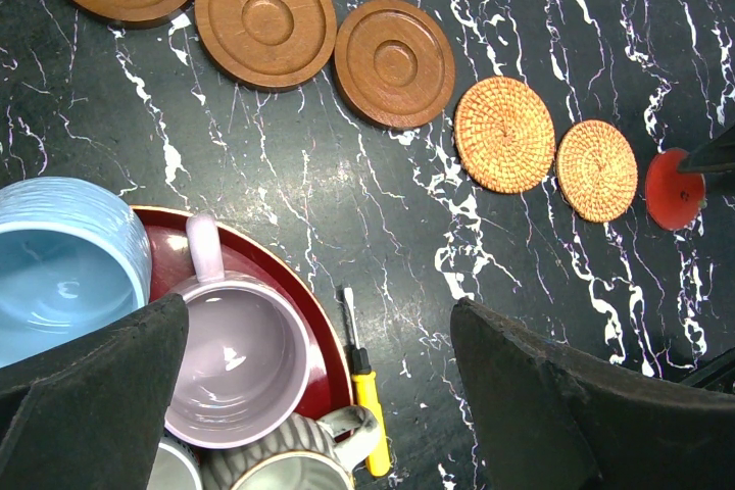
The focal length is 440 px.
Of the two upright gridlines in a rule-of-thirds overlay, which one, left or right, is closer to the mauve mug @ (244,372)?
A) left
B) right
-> A)
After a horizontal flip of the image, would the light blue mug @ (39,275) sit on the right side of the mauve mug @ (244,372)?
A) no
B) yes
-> B)
